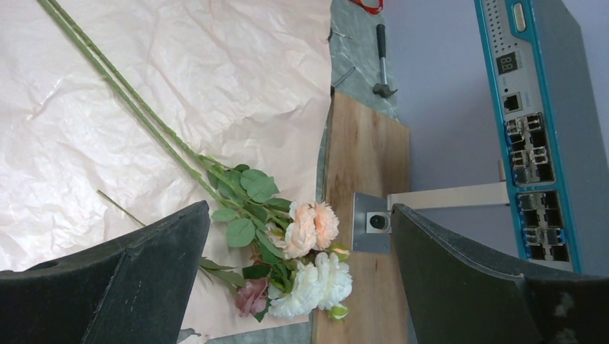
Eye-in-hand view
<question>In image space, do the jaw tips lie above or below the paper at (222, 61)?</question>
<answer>below</answer>
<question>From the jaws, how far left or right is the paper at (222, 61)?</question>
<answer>0.115 metres to the left</answer>
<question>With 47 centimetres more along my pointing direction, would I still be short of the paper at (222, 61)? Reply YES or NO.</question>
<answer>NO</answer>
